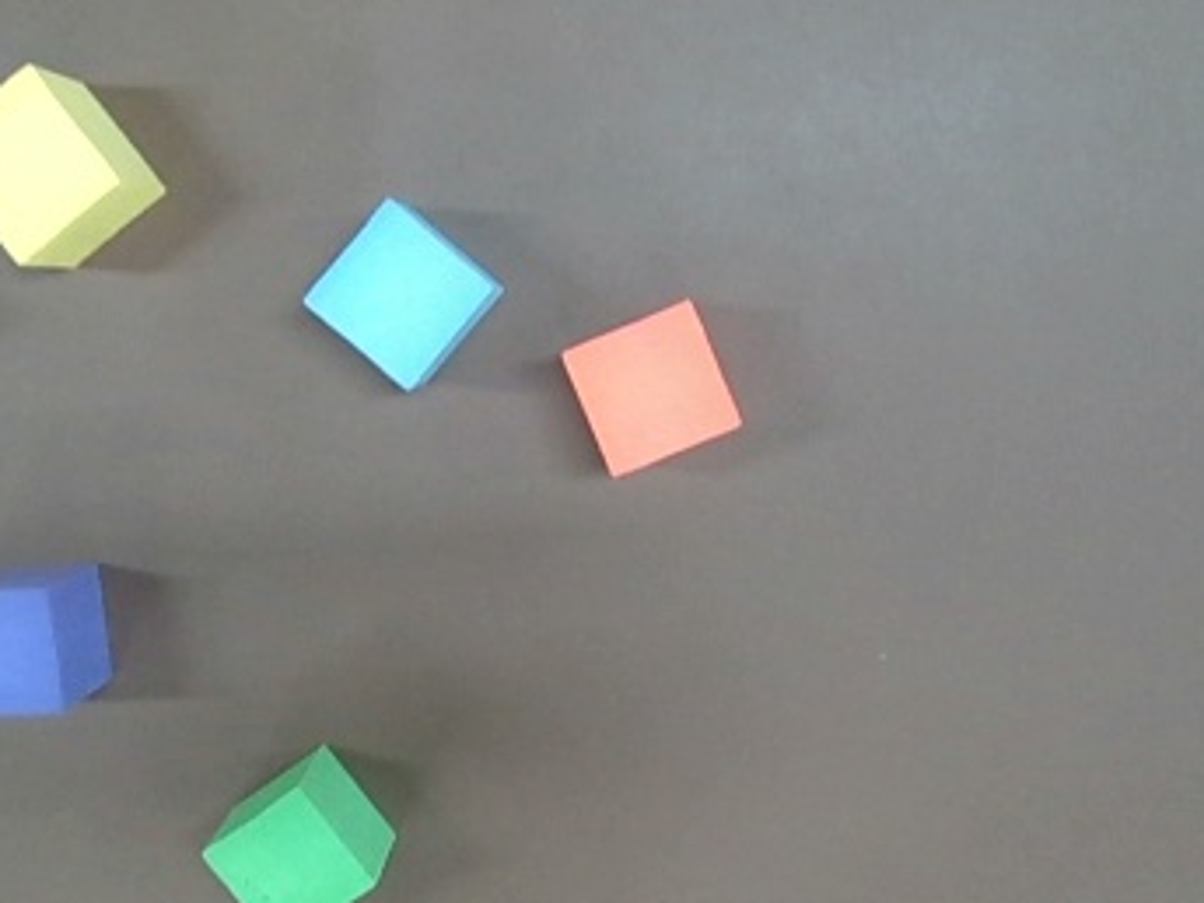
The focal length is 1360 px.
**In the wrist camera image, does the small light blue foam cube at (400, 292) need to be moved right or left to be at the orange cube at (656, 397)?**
Right

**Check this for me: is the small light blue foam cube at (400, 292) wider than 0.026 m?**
Yes

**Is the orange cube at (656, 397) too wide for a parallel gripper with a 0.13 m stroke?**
No

